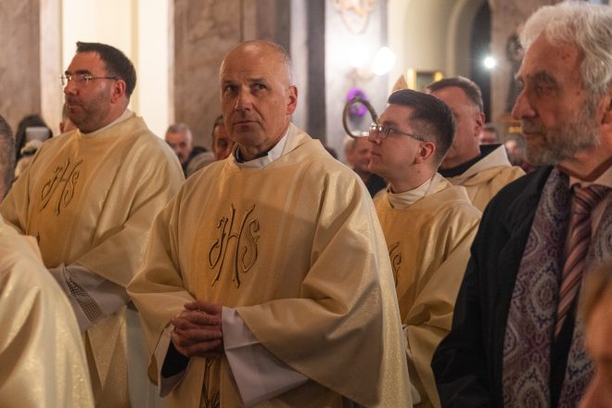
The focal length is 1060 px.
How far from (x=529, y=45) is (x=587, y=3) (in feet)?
0.61

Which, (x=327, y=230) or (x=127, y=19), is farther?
(x=127, y=19)

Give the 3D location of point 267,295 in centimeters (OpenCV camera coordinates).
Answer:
(-13, 31, 362)

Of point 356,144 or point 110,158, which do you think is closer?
point 110,158

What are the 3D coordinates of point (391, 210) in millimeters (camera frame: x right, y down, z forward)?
(360, 25, 4434)

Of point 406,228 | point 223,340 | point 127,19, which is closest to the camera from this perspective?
point 223,340

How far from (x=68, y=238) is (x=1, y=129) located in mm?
2223

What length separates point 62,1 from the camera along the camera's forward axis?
1337 centimetres

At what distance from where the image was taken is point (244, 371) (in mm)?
3455

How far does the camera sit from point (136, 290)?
387 centimetres

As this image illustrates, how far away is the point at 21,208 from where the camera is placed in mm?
5465

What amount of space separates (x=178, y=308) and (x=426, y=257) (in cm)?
106

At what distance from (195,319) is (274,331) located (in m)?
0.27

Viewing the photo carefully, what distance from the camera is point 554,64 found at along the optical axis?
2.72 meters

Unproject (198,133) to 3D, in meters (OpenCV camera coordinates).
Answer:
(-1.00, -0.66, 9.89)

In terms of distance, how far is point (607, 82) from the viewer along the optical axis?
106 inches

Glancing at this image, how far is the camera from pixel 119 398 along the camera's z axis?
5059 mm

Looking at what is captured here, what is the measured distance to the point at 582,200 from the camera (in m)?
2.67

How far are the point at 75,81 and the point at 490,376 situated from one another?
10.3ft

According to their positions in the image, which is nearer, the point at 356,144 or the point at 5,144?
the point at 5,144

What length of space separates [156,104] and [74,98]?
9.94 m

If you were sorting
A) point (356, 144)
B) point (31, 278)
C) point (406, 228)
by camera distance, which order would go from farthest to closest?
point (356, 144) → point (406, 228) → point (31, 278)

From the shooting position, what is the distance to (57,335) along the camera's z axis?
8.04 ft
